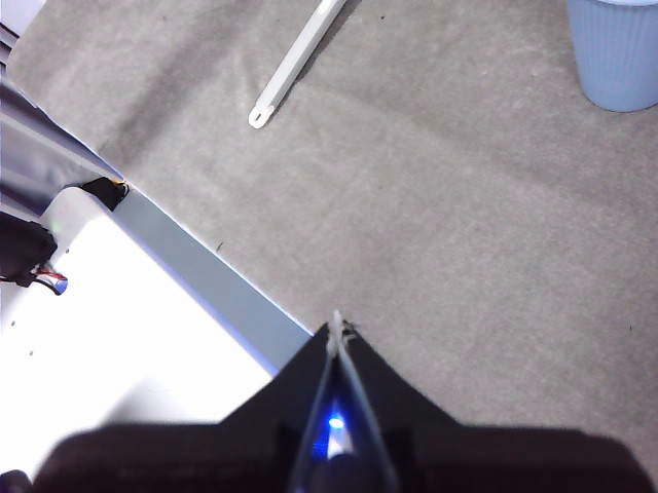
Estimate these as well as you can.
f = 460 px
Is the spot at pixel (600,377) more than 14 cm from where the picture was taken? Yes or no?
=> Yes.
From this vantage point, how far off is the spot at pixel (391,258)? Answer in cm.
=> 33.6 cm.
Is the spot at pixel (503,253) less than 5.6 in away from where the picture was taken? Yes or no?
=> No.
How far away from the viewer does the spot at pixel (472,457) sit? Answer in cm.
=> 5.4 cm.
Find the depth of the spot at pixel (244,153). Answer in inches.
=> 16.9 in.
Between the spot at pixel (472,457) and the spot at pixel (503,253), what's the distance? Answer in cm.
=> 26.8 cm.
